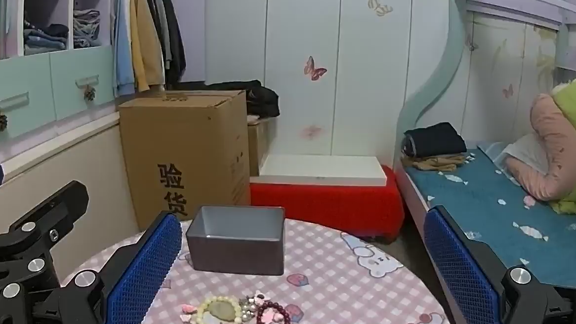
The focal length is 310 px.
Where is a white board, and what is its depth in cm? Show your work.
Pixel: (303, 18)
Opposite edges: (266, 28), (337, 31)
Span in the image = √((337 - 266)² + (31 - 28)²) = 71 px
Real span ≈ 39.6 cm
Distance = focal length · real span / span in the image = 310 · 39.6 / 71 = 172.9 cm
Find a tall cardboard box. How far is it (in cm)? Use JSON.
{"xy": [185, 141], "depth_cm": 104.2}
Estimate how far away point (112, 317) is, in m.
0.058
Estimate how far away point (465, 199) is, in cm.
117.3
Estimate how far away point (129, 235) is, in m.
1.122
